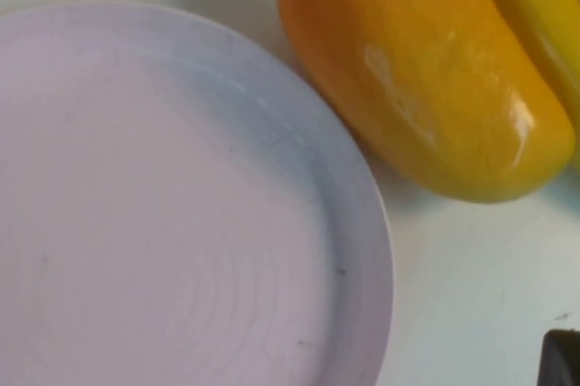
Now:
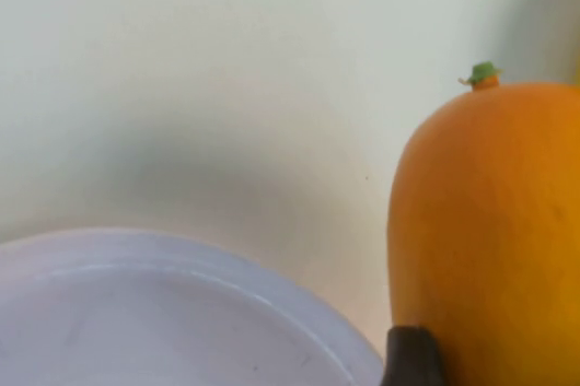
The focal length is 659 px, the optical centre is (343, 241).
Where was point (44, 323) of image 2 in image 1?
[39, 108]
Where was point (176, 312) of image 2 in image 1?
[158, 103]
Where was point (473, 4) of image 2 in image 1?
out of view
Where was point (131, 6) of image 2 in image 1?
out of view
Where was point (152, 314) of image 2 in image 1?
[137, 104]
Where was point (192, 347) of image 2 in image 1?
[172, 133]
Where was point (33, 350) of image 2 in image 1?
[29, 131]
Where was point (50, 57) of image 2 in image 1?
out of view
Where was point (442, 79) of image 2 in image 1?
out of view
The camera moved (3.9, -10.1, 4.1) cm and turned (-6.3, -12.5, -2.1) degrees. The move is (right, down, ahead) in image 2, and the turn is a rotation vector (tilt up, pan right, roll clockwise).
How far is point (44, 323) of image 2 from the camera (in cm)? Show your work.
Same point in image 1: (39, 108)
Lens distortion: small
With the camera's turn undone = (39, 108) rotated by (6.3, 12.5, 2.1) degrees = (200, 35)
Parallax in y = 35 - 323 = -288 px
Pixels from centre = 35 - 241 = -206 px
Depth = (focal length · move down - pixels from centre · move ahead) / parallax = (659 · (-10.1) - (-206) · 4.1) / (-288) = (-6655.9 - (-844.6)) / (-288) = -5811.3 / (-288) = 20.2 cm
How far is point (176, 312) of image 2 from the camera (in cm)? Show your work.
Same point in image 1: (158, 103)
Lens distortion: small
With the camera's turn undone = (158, 103) rotated by (6.3, 12.5, 2.1) degrees = (310, 27)
Parallax in y = 27 - 312 = -285 px
Pixels from centre = 27 - 241 = -214 px
Depth = (focal length · move down - pixels from centre · move ahead) / parallax = (659 · (-10.1) - (-214) · 4.1) / (-285) = (-6655.9 - (-877.4)) / (-285) = -5778.5 / (-285) = 20.3 cm
